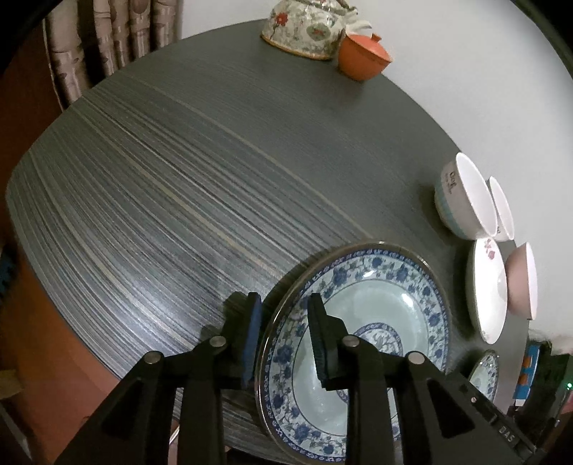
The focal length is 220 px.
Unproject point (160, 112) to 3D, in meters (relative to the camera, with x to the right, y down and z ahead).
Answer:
(-0.118, -0.122, 0.156)

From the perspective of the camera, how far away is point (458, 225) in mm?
200

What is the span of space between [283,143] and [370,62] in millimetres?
223

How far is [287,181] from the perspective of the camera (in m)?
0.174

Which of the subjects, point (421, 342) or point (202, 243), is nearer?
point (202, 243)

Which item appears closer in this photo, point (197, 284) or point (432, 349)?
point (197, 284)

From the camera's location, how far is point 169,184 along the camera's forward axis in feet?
0.468

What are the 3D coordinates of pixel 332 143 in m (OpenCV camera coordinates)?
(0.047, -0.100, 0.204)

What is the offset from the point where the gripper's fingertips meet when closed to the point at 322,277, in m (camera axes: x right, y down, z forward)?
(0.024, -0.011, 0.014)

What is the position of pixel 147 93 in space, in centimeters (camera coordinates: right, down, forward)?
(-14.5, -15.6, 15.7)

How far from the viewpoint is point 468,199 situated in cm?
17.1

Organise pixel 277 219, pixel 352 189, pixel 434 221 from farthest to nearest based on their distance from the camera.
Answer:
pixel 434 221, pixel 352 189, pixel 277 219

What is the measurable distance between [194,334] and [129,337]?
1.83 inches

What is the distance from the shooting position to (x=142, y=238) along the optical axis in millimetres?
127

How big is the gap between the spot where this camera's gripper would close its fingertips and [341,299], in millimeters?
47

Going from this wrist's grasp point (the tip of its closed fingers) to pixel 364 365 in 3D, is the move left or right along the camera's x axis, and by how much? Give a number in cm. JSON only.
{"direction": "right", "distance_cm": 2.7}

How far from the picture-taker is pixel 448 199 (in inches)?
7.82

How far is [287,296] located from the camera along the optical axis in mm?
129

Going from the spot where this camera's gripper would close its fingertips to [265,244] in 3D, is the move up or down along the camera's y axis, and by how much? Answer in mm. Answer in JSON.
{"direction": "up", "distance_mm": 34}

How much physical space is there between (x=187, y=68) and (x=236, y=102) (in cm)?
9.7

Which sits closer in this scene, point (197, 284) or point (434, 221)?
point (197, 284)

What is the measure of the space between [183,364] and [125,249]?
0.317 ft

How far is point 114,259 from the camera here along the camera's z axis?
0.380 feet

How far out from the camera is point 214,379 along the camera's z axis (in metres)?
0.059

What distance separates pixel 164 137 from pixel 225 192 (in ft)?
0.259

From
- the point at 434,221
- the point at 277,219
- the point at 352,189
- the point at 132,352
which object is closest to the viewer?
the point at 132,352

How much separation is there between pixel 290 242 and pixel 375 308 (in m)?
0.086
